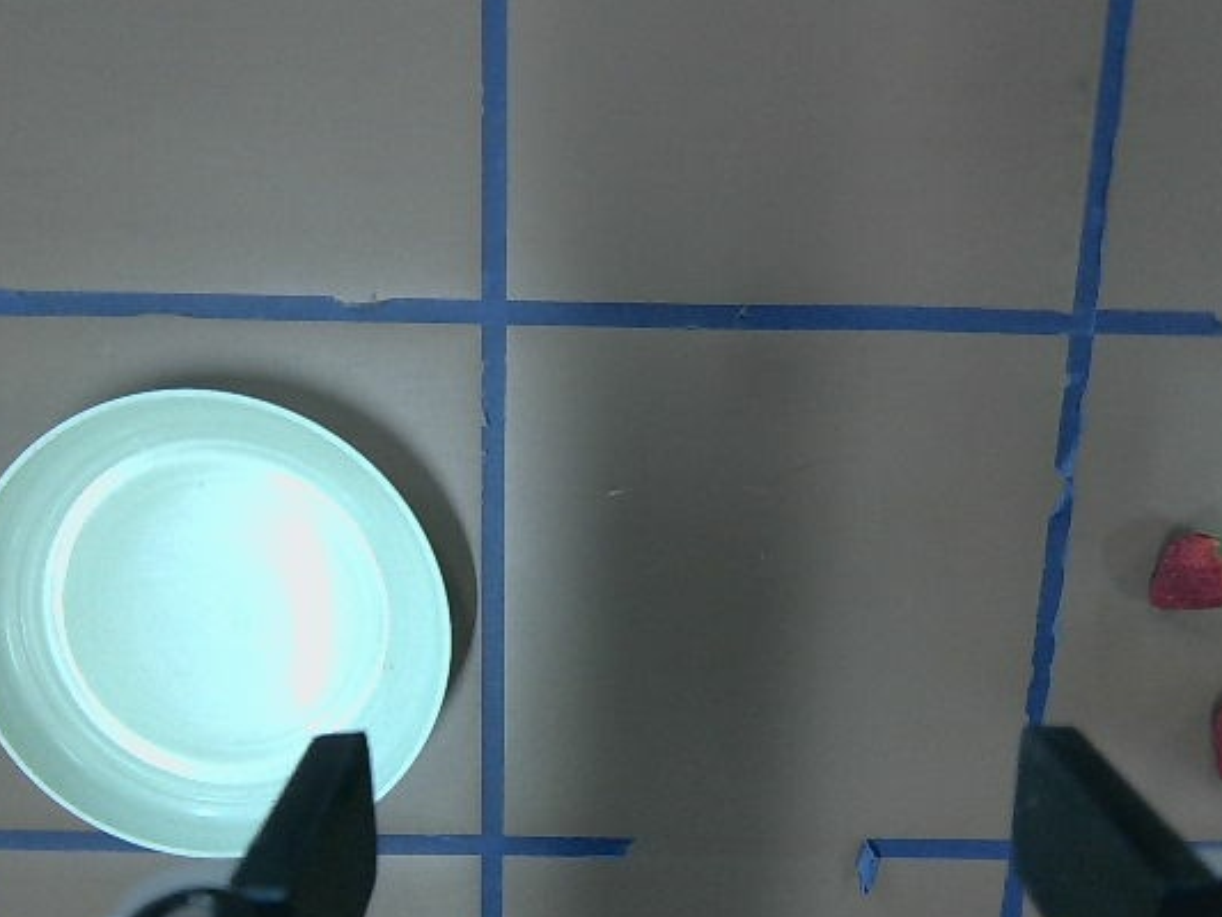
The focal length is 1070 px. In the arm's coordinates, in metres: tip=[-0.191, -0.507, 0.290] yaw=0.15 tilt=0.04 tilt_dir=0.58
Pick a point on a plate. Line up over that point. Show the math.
Plate: pixel (200, 590)
Going straight down, the gripper lands at: (633, 462)
Error right in the image ≈ -0.181 m
Error up in the image ≈ -0.051 m
Image right, in the arm's axes = (cos(yaw), sin(yaw)) = (cos(0.15), sin(0.15)) = (0.989, 0.149)
Image up, in the arm's axes = (-sin(yaw), cos(yaw)) = (-0.149, 0.989)
Move = error right · image right + error up · image up = -0.181 · (0.989, 0.149) + (-0.051) · (-0.149, 0.989) = (-0.171, -0.077) m
New position = tip + move = (-0.191, -0.507) + (-0.171, -0.077) = (-0.362, -0.584) m
Length of the move = √((-0.171)² + (-0.077)²) = 0.188 m
Lined up already (within 0.02 m)? 0.188 ≥ 0.02, so no
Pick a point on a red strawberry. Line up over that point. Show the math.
Red strawberry: pixel (1200, 574)
Going straight down, the gripper lands at: (633, 462)
Error right in the image ≈ 0.226 m
Error up in the image ≈ -0.044 m
Image right, in the arm's axes = (cos(yaw), sin(yaw)) = (cos(0.15), sin(0.15)) = (0.989, 0.149)
Image up, in the arm's axes = (-sin(yaw), cos(yaw)) = (-0.149, 0.989)
Move = error right · image right + error up · image up = 0.226 · (0.989, 0.149) + (-0.044) · (-0.149, 0.989) = (0.230, -0.010) m
New position = tip + move = (-0.191, -0.507) + (0.230, -0.010) = (0.039, -0.517) m
Length of the move = √(0.230² + (-0.010)²) = 0.230 m
Lined up already (within 0.02 m)? 0.230 ≥ 0.02, so no
